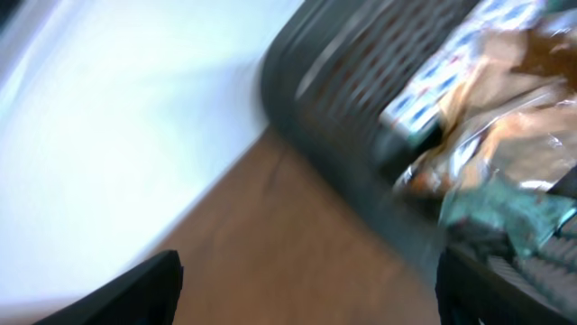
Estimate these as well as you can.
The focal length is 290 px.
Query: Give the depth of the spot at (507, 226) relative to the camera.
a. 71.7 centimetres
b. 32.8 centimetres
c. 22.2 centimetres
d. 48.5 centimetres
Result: b.
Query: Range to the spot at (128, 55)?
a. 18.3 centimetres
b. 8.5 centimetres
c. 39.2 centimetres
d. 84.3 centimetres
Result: c.
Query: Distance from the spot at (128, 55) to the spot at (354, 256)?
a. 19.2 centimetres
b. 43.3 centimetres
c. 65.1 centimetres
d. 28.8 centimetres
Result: b.
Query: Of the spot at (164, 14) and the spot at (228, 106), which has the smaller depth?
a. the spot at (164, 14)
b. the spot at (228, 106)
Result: a.
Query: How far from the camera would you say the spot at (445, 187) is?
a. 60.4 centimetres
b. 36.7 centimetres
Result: b.
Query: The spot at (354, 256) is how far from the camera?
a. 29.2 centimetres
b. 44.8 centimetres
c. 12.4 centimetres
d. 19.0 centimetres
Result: b.
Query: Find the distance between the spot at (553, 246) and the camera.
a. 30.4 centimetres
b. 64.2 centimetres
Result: a.
